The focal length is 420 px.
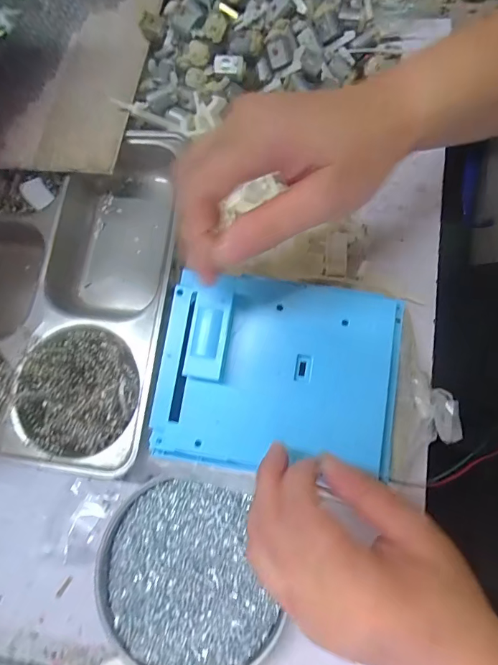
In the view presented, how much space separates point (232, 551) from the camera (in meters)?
0.298

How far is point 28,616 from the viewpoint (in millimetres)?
319

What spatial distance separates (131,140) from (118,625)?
380 millimetres

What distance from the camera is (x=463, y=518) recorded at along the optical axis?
0.371m

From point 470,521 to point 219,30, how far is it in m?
0.477

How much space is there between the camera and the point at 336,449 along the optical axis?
0.263 m

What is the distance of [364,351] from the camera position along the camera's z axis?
275mm

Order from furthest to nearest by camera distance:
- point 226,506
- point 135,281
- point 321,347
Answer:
point 135,281 → point 226,506 → point 321,347

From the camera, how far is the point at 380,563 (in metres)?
0.183

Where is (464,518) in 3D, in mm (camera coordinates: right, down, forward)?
(191, 165, 370)

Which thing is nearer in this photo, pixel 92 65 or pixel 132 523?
pixel 132 523

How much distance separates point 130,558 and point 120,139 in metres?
0.335

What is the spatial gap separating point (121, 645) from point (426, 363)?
29.6cm

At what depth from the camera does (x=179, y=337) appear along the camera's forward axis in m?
0.283

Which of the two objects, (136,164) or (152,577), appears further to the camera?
(136,164)

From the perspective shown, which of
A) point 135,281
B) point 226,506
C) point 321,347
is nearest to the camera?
point 321,347

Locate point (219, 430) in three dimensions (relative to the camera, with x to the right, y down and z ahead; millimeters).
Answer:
(-19, 64, 271)

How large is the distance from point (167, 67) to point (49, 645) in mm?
482

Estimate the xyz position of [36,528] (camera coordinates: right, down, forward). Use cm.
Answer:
(-16.9, 15.6, 33.1)

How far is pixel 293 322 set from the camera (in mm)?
279

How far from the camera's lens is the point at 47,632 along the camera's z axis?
314 millimetres

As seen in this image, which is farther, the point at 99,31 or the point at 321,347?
the point at 99,31

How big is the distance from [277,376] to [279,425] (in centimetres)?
3.1
